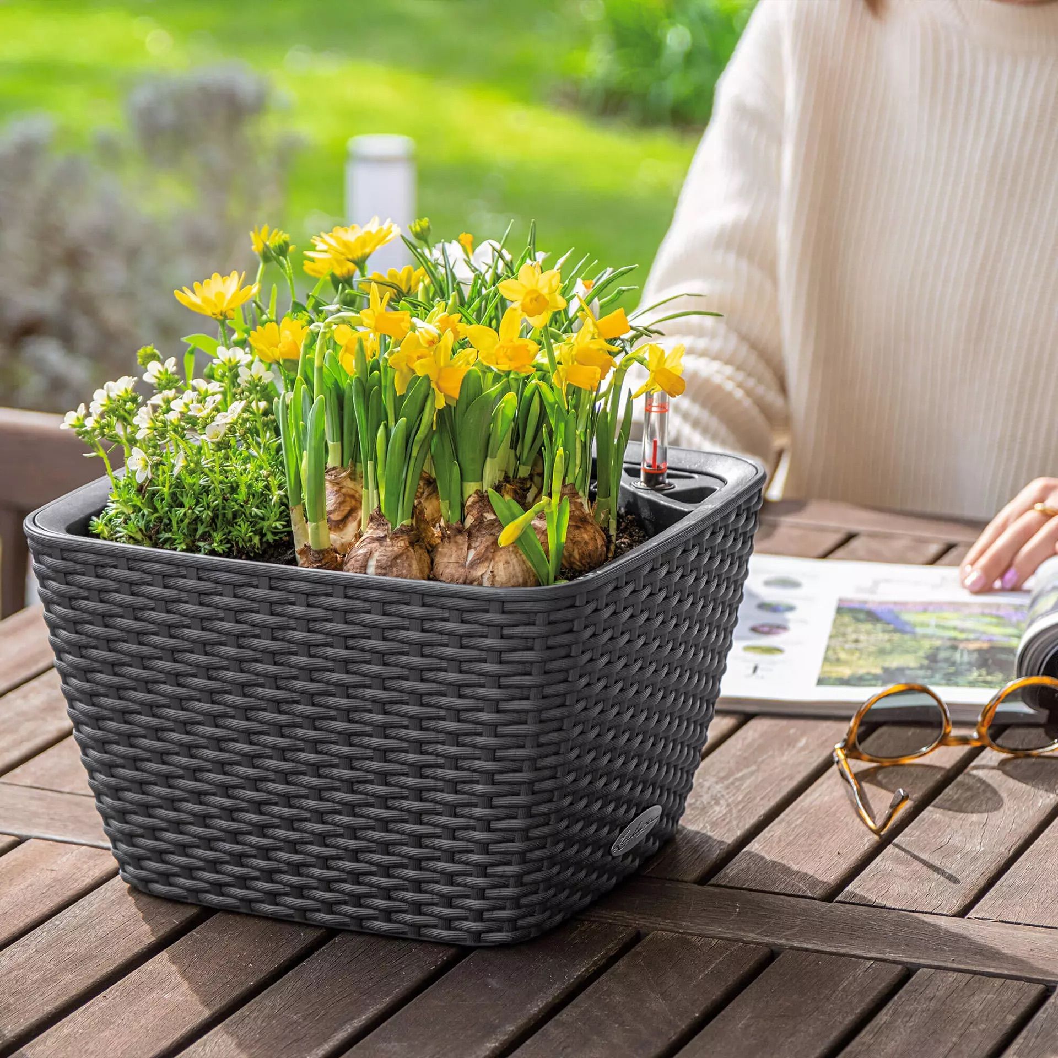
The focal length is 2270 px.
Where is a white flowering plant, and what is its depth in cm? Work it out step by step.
Location: (190, 455)
Opposite edges: (125, 377), (266, 548)
Size in pixels = √((266 − 125)² + (548 − 377)²) = 222 px
Real size ≈ 10.7 cm
Depth = focal length × real size ÷ size in pixels = 2270 × 10.7 ÷ 222 = 109.4 cm
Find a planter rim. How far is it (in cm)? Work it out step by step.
Location: (685, 528)
Opposite edges: (34, 539), (764, 475)
Size in pixels = √((764 − 34)² + (539 − 475)²) = 733 px
Real size ≈ 35.0 cm
Depth = focal length × real size ÷ size in pixels = 2270 × 35.0 ÷ 733 = 108.4 cm
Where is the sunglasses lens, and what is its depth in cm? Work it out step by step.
Location: (900, 726)
Opposite edges: (857, 741), (940, 711)
Size in pixels = √((940 − 857)² + (741 − 711)²) = 88 px
Real size ≈ 5.0 cm
Depth = focal length × real size ÷ size in pixels = 2270 × 5.0 ÷ 88 = 129.0 cm
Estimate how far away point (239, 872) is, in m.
1.087
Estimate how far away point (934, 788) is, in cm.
121.8
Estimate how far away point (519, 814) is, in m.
1.034
